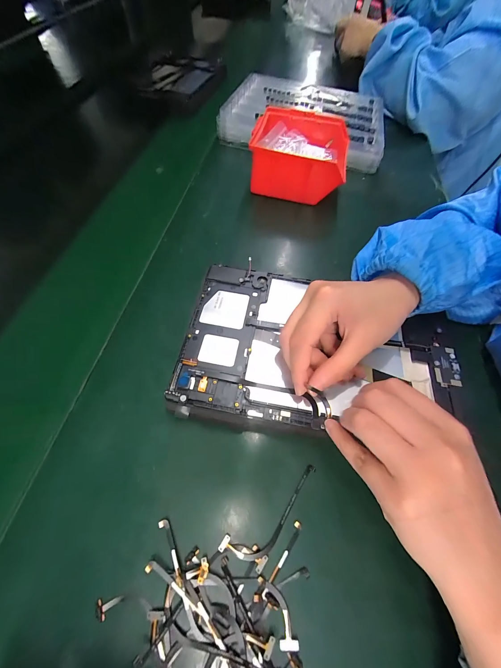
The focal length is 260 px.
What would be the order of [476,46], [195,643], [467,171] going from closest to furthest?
[195,643]
[476,46]
[467,171]

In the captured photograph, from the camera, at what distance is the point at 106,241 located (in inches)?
14.39

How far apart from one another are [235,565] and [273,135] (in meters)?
0.501

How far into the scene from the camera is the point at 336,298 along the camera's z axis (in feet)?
0.634

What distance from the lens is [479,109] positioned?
0.524m

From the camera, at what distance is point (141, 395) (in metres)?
0.244

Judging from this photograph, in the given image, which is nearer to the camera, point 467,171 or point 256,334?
point 256,334

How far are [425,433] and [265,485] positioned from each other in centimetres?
12.4

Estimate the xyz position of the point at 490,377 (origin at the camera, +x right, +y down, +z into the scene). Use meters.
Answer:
(0.234, 0.042, 0.252)

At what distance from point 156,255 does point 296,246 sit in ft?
0.665

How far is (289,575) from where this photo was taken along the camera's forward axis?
0.585 feet

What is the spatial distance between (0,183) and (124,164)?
334 millimetres

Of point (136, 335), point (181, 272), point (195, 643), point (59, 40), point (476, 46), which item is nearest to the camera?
point (195, 643)

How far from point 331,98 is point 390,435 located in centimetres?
64.0

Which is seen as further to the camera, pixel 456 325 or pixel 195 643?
pixel 456 325

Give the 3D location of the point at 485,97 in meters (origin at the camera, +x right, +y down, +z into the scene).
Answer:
(0.460, -0.464, 0.508)

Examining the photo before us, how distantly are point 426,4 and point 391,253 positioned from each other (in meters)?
1.600

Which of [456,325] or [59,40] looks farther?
[59,40]

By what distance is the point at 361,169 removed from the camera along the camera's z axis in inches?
17.16

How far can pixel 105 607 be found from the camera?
0.168 meters

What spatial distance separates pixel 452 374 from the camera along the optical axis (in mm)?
228

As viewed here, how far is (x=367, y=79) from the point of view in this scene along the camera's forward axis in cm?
51.9

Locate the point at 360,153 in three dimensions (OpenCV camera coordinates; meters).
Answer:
(0.177, -0.292, 0.419)
